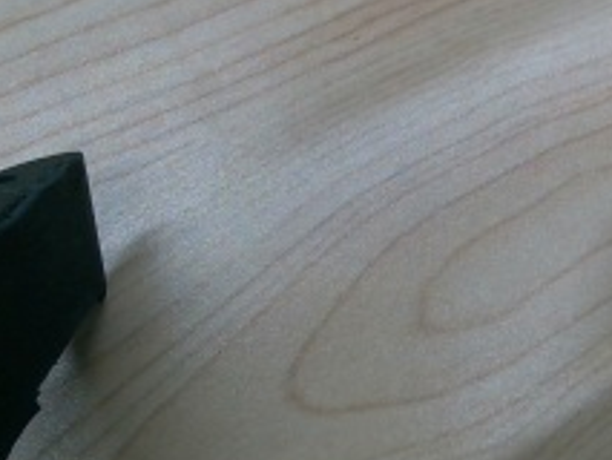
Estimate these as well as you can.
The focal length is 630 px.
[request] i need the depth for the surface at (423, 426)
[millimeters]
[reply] Estimated at 91 millimeters.
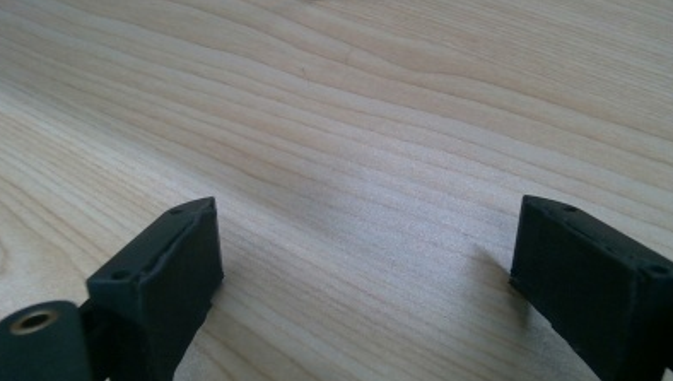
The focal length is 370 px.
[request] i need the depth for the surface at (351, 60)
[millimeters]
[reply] Estimated at 149 millimeters.
